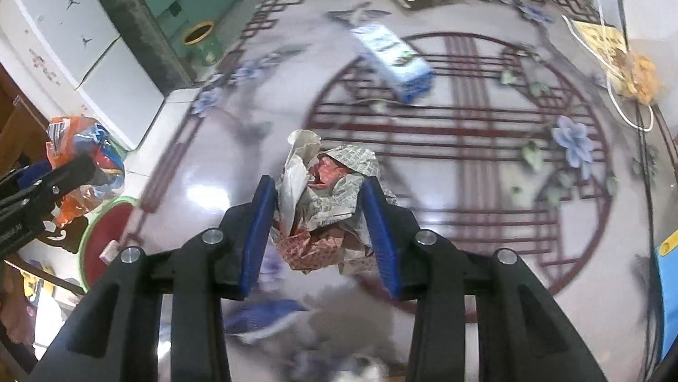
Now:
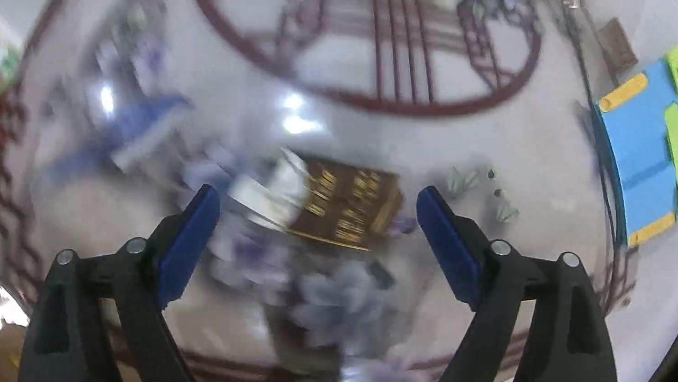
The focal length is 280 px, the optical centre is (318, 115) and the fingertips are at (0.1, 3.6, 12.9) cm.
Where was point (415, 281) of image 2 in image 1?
out of view
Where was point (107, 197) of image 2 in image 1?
[237, 362]
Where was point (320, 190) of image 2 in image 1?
out of view
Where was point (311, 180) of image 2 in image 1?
out of view
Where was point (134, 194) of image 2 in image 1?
[258, 364]
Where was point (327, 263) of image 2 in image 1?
out of view
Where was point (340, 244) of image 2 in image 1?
out of view
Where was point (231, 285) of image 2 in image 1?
out of view
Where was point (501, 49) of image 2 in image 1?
[569, 233]
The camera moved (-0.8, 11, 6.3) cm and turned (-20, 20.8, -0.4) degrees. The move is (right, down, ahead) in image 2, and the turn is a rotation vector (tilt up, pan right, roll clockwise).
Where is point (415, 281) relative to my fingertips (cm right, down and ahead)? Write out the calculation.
In image 1: out of view, so can't triangulate
Depth ≈ 15.3 cm
Right of the camera ≈ 6.4 cm
Down from the camera ≈ 10.9 cm
From the fingertips = (right, down, depth) - fingertips = (6.4, 10.9, 15.3) - (0.1, 3.6, 12.9) = (6.3, 7.3, 2.4) cm
Would closing now pinch that exact spot? no
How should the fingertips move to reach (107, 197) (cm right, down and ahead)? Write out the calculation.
In image 1: (237, 362)
Lens distortion: too large to triangulate
Depth ≈ 15.3 cm
Right of the camera ≈ -15.1 cm
Down from the camera ≈ 5.9 cm
From the fingertips = (right, down, depth) - fingertips = (-15.1, 5.9, 15.3) - (0.1, 3.6, 12.9) = (-15.2, 2.3, 2.4) cm
Would closing now pinch that exact spot? no
